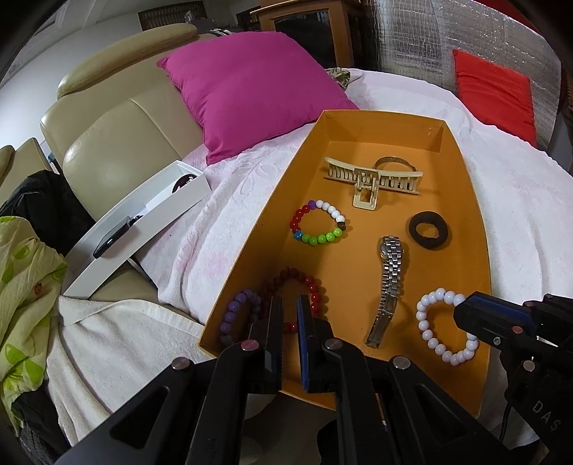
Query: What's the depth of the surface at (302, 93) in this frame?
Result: about 413mm
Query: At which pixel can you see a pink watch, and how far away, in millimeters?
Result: I can't find the pink watch in this picture.
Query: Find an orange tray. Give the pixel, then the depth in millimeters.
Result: (344, 272), 202mm
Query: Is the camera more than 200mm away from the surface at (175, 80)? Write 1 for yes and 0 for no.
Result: 1
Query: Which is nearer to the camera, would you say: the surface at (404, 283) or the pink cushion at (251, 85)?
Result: the surface at (404, 283)
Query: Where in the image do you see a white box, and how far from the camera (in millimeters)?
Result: (142, 229), 286mm
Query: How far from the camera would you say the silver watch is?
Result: about 180mm
